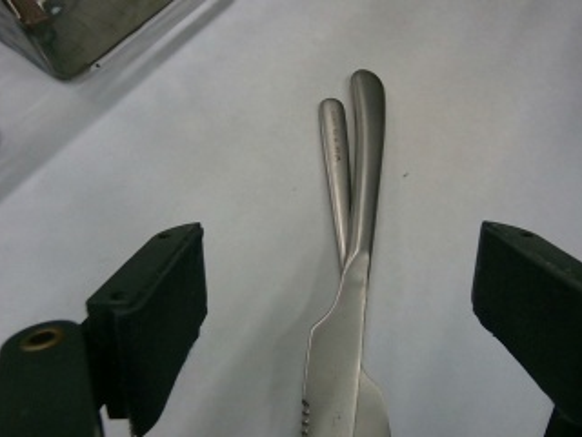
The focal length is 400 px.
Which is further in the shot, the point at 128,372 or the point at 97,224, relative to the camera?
the point at 97,224

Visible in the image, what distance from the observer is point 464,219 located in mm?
187

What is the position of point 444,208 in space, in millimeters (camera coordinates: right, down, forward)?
(75, -5, 188)

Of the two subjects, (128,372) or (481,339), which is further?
(481,339)

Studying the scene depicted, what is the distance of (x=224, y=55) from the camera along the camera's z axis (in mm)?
210

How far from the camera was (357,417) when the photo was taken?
14.8 centimetres

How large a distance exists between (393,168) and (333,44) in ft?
0.269

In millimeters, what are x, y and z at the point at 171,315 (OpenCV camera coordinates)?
(-23, 19, 79)

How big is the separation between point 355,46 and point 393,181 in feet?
0.281

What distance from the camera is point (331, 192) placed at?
0.185 meters

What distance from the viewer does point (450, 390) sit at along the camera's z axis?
6.18 inches

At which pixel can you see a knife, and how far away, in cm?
(351, 301), 15.5 cm

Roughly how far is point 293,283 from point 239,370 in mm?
41

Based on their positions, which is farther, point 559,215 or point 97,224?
point 559,215

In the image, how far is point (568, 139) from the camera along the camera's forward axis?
21.0 cm

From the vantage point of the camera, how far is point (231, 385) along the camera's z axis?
0.152m

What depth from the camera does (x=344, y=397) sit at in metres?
0.139

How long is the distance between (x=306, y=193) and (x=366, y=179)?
0.029 meters
